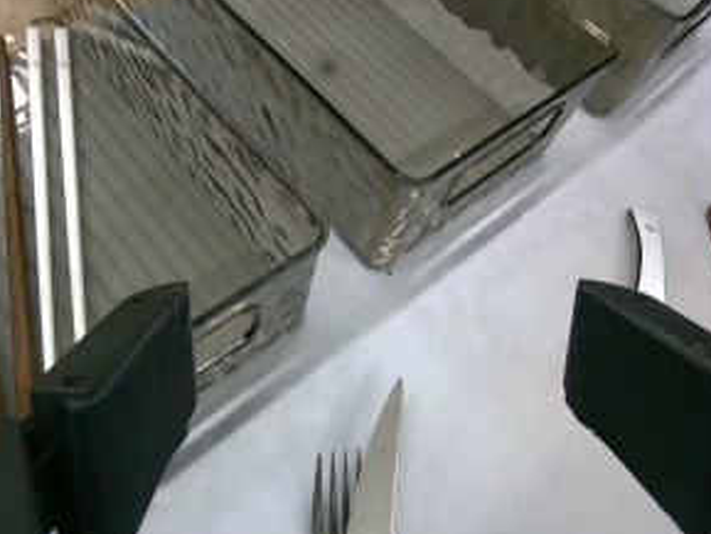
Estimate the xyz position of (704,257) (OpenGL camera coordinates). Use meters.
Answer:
(0.206, 0.006, -0.320)

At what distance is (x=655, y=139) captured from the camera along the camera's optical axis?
1.184 feet

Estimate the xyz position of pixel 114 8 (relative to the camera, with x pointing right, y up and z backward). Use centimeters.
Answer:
(-11.3, 12.1, -24.7)

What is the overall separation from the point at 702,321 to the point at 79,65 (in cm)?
38.4

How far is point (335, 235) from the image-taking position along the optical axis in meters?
0.28

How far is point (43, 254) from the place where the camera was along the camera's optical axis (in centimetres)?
24.8

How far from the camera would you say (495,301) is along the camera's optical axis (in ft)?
0.93

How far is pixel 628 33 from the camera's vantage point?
31.7 cm

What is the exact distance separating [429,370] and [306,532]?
9.1 cm

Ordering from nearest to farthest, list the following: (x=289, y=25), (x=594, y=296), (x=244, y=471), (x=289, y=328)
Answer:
(x=594, y=296)
(x=244, y=471)
(x=289, y=328)
(x=289, y=25)

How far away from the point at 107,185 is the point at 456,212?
18.6 centimetres

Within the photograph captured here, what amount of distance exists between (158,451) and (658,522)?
24.7 centimetres

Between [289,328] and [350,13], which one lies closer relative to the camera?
[289,328]

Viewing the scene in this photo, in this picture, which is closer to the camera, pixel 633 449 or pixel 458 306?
pixel 633 449

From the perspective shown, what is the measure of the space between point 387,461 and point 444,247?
0.409 ft

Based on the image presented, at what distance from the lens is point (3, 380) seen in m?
0.22

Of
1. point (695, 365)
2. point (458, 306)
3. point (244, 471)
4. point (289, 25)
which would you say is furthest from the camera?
point (289, 25)

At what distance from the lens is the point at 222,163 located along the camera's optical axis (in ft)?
0.79

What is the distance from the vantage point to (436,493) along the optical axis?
232 millimetres

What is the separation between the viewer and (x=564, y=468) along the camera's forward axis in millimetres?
246

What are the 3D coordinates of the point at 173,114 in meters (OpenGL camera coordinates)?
(-0.088, 0.073, -0.255)

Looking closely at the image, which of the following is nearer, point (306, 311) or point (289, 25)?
point (306, 311)

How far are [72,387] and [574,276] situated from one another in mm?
280
